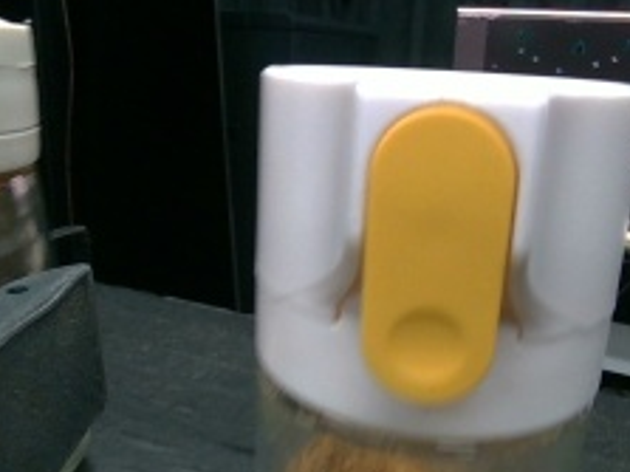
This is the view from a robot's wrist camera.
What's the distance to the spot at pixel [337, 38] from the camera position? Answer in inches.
It's about 71.8 inches away.

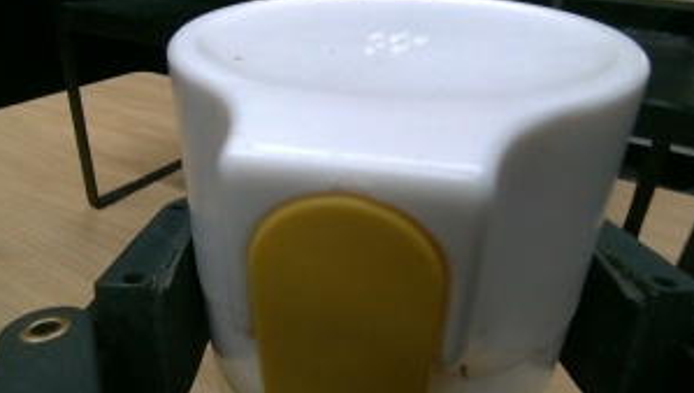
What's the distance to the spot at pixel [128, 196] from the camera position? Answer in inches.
It's about 15.4 inches away.

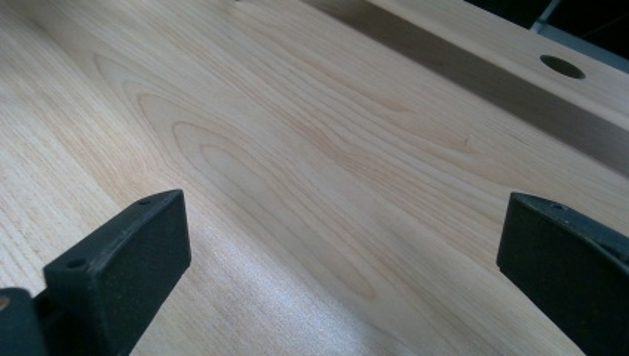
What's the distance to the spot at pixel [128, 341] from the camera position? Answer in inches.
It's about 2.5 inches away.

